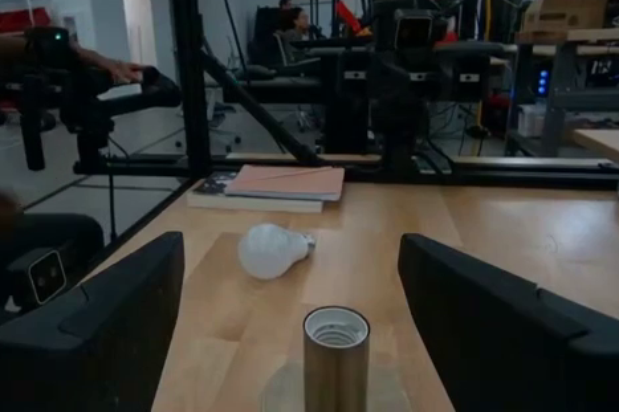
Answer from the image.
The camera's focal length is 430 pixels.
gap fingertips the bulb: 34.8 cm
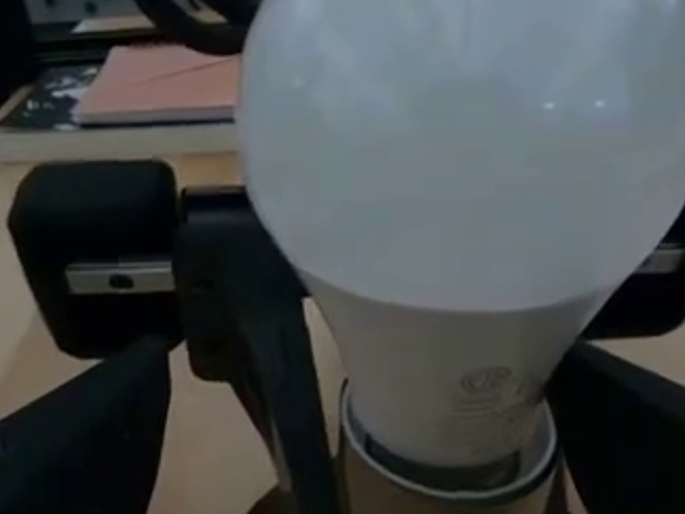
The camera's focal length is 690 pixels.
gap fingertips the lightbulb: 5.3 cm
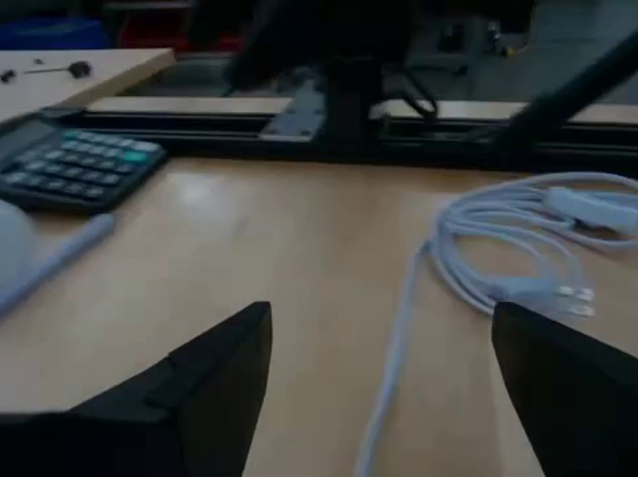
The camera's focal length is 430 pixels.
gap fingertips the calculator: 37.1 cm
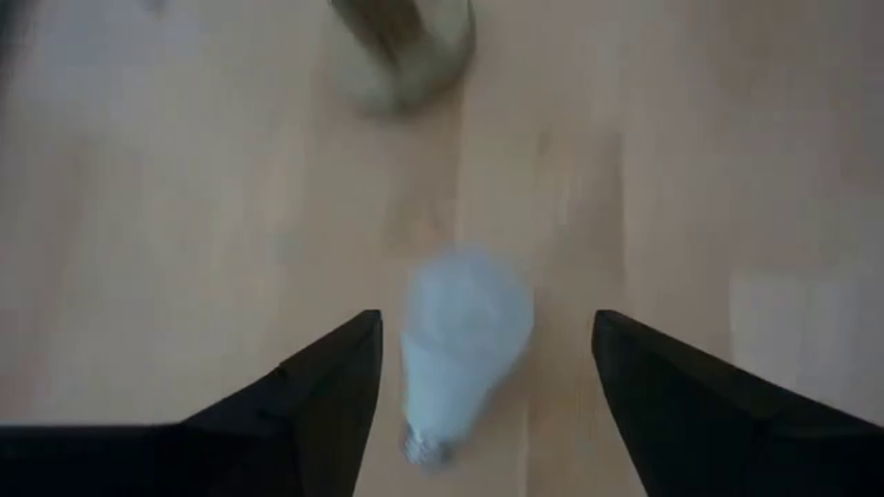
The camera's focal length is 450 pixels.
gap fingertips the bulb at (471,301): 7.9 cm
